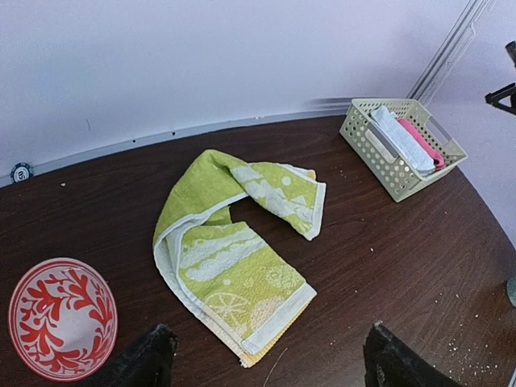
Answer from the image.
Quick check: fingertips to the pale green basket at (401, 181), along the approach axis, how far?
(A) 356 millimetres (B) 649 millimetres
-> A
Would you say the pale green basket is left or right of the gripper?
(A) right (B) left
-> A
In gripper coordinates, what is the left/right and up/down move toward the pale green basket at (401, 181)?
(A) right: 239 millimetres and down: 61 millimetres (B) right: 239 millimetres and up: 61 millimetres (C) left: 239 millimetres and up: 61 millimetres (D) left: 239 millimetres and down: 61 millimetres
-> A
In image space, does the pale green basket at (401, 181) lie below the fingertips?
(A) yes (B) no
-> B
